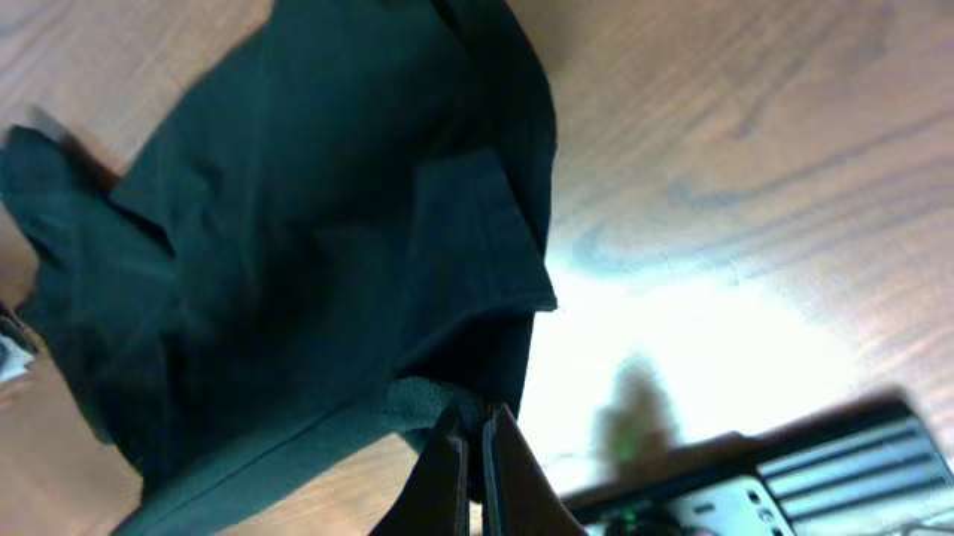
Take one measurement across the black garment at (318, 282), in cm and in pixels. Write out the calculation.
Physical size ≈ 33.2 cm
Endpoints: (226, 59), (381, 435)
Apparent size = sqrt((381 - 226)^2 + (435 - 59)^2) = 407 px
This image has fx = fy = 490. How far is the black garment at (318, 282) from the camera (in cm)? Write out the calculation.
Depth = focal length * physical size / apparent size = 490 * 33.2 / 407 = 40.0 cm
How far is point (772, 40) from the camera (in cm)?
27.6
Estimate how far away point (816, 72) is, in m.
0.28
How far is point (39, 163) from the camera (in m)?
0.44
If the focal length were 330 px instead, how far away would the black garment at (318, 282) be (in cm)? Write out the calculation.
Depth = focal length * physical size / apparent size = 330 * 33.2 / 407 = 26.9 cm
